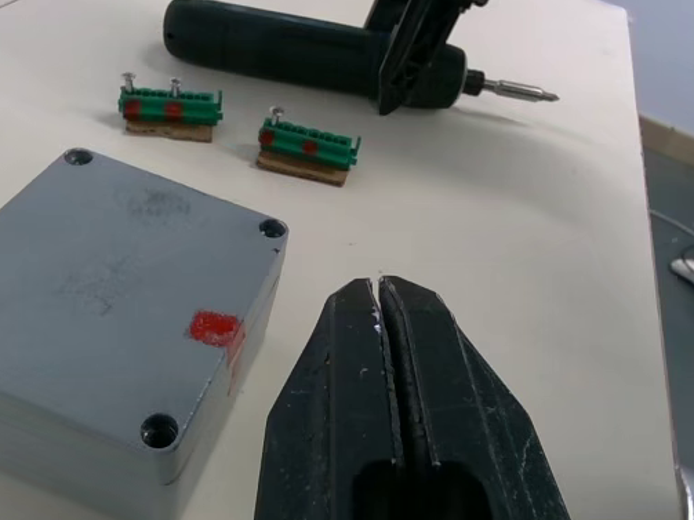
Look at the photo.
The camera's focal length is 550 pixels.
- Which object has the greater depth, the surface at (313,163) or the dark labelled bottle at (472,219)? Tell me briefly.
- This photo doesn't show any dark labelled bottle.
- camera to the surface at (531,130) distance pls
[inches] Round it. Tell me briefly.
- It's 14 in away.
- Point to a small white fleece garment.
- There isn't a small white fleece garment in this view.
- is the surface at (502,157) further away than 18 in from cam
Write 1 for yes and 0 for no.
- 0
- Estimate how far from the lens the lid at (83,275) is. [inches] Round it. Tell me briefly.
- The lid at (83,275) sits about 5 in away.
